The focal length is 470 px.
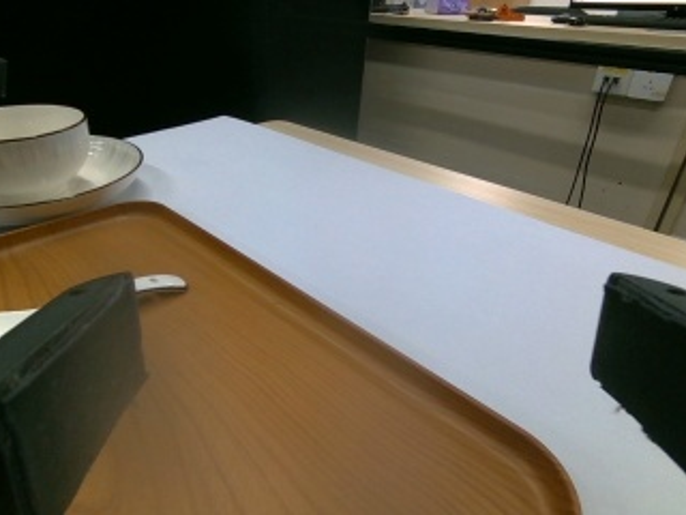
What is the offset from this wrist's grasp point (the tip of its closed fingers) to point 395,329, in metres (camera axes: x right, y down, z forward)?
(0.026, 0.035, 0.161)

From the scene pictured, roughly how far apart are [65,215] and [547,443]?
371 millimetres

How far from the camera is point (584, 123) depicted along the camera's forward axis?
1.324 metres

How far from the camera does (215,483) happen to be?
0.182 metres

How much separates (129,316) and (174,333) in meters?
0.189

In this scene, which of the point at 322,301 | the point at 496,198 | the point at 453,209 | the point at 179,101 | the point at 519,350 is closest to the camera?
the point at 519,350

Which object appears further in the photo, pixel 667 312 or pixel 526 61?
pixel 526 61

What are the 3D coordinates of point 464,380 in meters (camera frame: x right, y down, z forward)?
(0.062, 0.063, 0.240)

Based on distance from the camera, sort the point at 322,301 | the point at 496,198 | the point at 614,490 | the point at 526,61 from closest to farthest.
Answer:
the point at 614,490 < the point at 322,301 < the point at 496,198 < the point at 526,61

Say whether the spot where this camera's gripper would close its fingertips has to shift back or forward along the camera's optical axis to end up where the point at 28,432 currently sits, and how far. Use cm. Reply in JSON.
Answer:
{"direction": "back", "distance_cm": 5.7}

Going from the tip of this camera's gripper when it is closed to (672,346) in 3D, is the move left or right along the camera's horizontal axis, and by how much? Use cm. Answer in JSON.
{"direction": "right", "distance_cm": 4.2}

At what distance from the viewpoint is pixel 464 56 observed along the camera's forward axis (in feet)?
4.786

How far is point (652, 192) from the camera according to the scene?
1.295 meters

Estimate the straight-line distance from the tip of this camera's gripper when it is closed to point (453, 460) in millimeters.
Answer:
121

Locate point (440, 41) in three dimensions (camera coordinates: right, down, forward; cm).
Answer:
(28.7, -63.7, 138.2)

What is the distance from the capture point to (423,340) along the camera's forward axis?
267 millimetres

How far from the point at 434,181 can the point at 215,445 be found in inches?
15.33

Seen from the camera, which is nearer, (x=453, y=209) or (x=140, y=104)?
(x=453, y=209)

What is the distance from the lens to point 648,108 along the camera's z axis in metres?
1.228

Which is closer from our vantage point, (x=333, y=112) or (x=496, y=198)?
(x=496, y=198)

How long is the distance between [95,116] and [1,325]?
2.035 feet

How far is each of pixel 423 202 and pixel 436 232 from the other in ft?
0.197

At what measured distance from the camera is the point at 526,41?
1212 millimetres

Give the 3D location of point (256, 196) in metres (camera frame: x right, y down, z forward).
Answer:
(-0.081, -0.057, 0.434)

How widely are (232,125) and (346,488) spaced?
21.63 inches

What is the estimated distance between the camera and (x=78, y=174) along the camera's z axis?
43.3 cm

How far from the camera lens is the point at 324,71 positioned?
116.1cm
